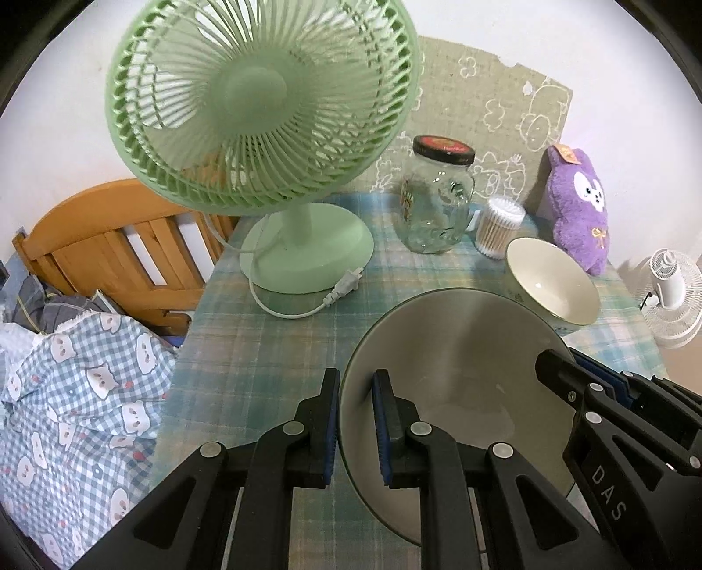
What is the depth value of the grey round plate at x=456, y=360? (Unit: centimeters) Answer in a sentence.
From where the picture was taken, the grey round plate at x=456, y=360 is about 15.0 centimeters away.

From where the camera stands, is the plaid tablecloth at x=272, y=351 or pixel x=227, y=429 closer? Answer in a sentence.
In the depth comparison of the plaid tablecloth at x=272, y=351 and pixel x=227, y=429, the closer one is pixel x=227, y=429.

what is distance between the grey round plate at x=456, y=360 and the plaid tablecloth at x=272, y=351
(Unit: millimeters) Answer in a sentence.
The plaid tablecloth at x=272, y=351 lies at a distance from the grey round plate at x=456, y=360 of about 167 millimeters.

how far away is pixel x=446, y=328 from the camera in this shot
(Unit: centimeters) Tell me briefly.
The camera is separated from pixel x=446, y=328 by 14.2 centimeters.

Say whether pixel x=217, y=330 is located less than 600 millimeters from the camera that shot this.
yes

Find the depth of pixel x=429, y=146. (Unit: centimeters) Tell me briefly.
Pixel x=429, y=146 has a depth from the camera of 23.8 centimeters.

